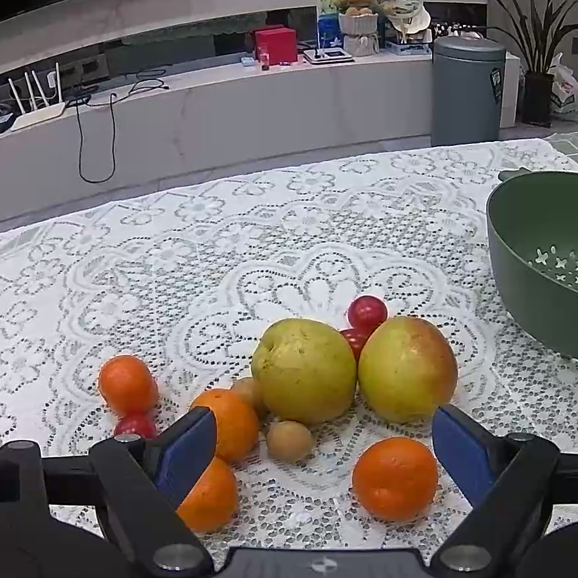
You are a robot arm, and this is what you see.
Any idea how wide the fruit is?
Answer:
6.5 centimetres
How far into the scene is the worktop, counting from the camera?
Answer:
46.5 centimetres
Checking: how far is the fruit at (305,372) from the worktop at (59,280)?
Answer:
33.1 centimetres
